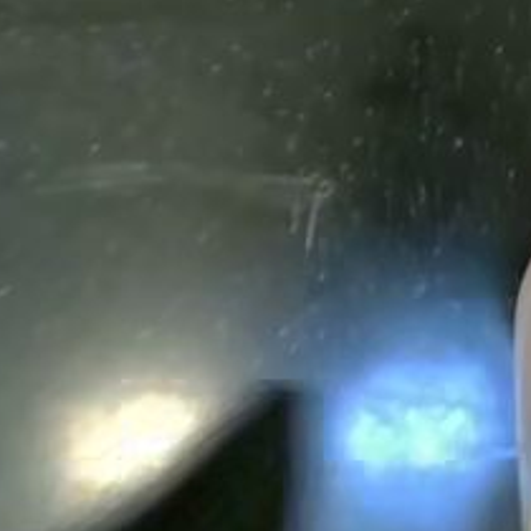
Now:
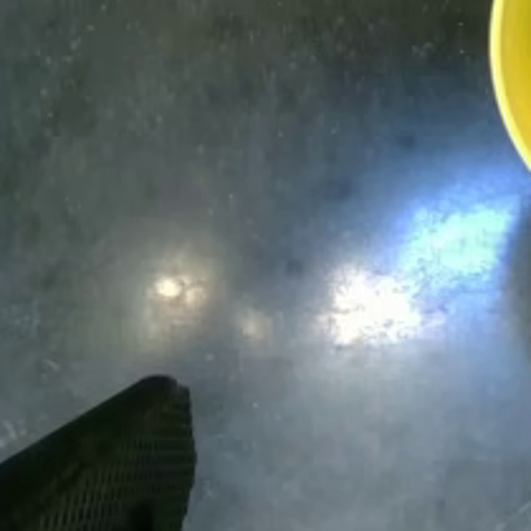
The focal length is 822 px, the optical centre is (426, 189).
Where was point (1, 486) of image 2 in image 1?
on the gripper
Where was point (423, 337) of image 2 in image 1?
out of view
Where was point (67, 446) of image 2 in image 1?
on the gripper
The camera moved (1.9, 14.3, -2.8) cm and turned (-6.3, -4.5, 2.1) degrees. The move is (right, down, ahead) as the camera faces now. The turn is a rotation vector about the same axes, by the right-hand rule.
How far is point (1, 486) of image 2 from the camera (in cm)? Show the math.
Same point in image 1: it moves with the camera, so can't triangulate
Depth ≈ 6.6 cm
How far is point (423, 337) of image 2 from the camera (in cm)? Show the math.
Same point in image 1: out of view, so can't triangulate
Depth ≈ 23.3 cm
